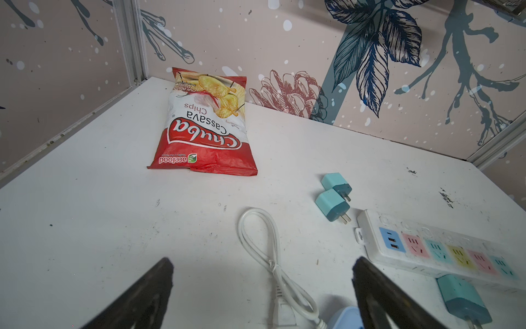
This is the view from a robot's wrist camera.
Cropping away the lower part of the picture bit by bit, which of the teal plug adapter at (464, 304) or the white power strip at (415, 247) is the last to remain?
The white power strip
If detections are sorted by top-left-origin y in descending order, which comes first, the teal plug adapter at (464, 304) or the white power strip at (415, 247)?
The teal plug adapter
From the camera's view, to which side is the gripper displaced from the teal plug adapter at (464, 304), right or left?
Left
